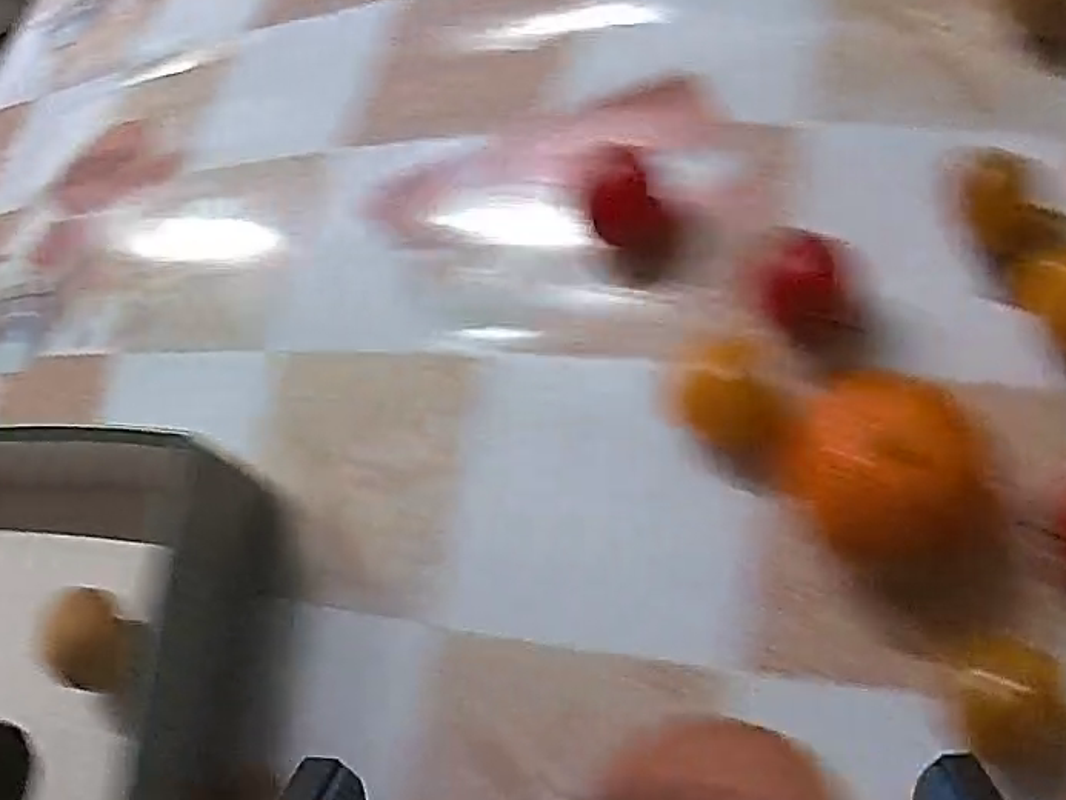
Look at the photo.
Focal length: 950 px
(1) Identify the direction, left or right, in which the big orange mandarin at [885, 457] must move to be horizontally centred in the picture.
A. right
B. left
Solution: B
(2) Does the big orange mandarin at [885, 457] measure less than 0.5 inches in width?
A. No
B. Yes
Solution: A
